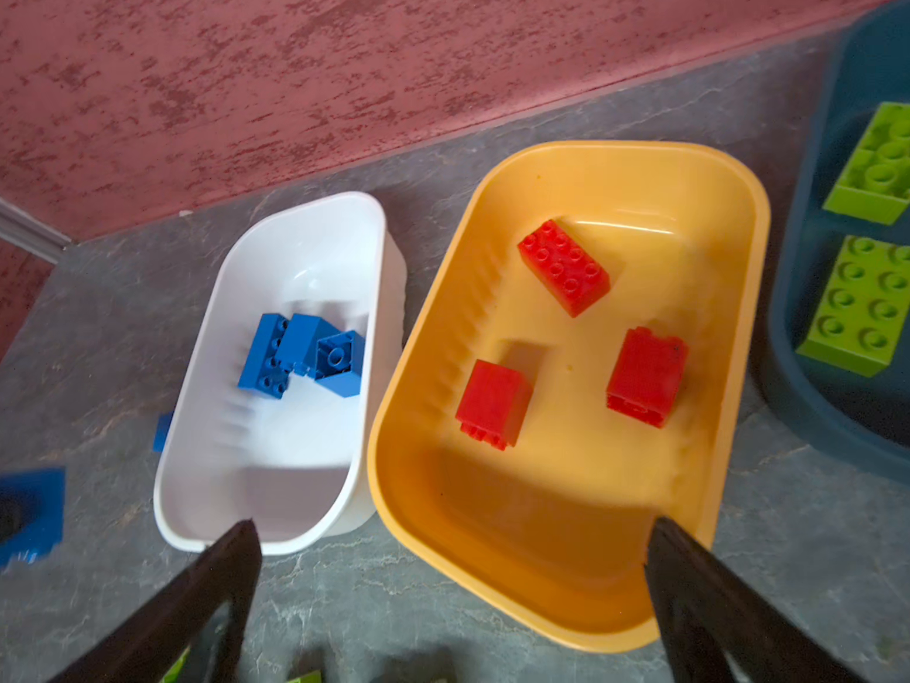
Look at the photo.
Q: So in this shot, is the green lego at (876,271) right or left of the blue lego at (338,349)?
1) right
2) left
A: 1) right
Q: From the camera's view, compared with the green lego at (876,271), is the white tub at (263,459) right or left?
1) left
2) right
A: 1) left
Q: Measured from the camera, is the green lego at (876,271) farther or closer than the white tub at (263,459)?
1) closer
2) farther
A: 1) closer
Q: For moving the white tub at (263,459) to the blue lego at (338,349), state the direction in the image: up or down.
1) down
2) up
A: 2) up
